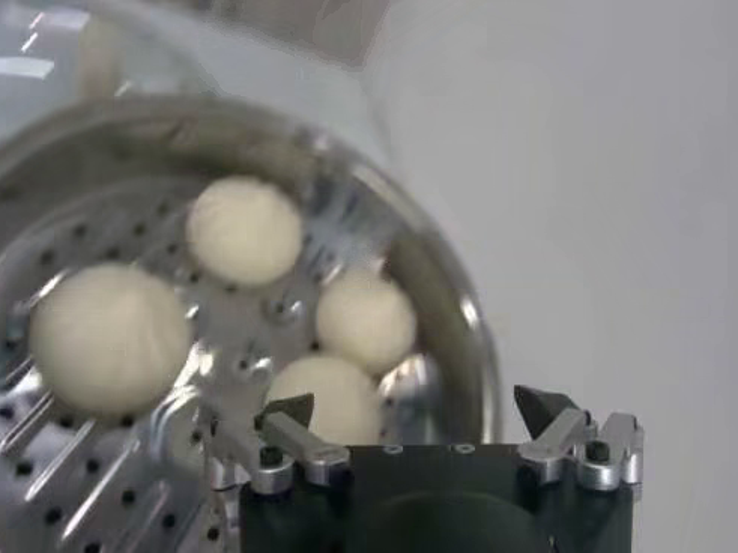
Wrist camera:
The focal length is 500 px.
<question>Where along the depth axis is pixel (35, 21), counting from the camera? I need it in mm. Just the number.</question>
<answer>568</answer>
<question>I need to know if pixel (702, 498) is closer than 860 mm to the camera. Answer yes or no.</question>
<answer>yes</answer>
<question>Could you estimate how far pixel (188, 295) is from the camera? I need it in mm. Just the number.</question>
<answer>320</answer>
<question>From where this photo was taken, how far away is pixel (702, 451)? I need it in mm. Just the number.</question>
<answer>411</answer>
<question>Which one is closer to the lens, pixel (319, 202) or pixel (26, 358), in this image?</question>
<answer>pixel (26, 358)</answer>
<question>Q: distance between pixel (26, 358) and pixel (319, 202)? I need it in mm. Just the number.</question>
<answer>212</answer>
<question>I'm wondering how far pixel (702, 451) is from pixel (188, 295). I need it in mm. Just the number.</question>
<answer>439</answer>
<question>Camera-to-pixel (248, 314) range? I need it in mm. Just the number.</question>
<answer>333</answer>
